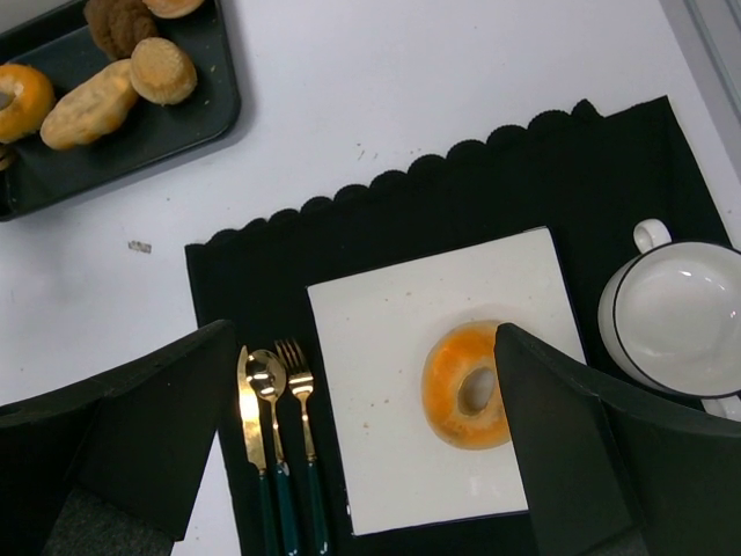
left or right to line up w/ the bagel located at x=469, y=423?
Right
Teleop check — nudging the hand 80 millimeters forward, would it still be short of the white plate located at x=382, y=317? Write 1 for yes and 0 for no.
1
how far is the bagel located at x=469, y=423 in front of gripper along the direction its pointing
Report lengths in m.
0.050 meters
